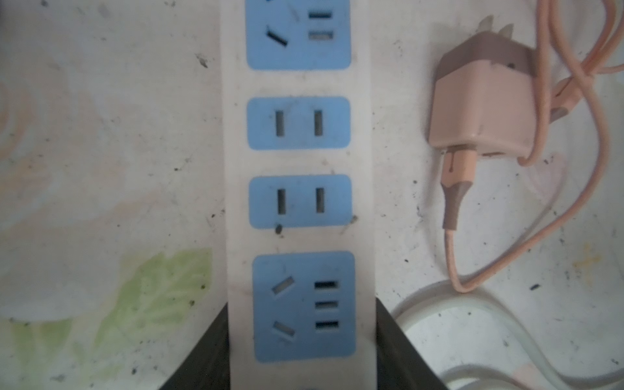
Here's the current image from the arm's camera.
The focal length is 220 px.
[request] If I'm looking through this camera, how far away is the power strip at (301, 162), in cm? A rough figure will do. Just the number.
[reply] 7
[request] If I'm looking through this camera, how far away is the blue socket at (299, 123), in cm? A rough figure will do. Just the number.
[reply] 7
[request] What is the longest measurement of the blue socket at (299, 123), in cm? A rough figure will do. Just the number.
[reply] 3
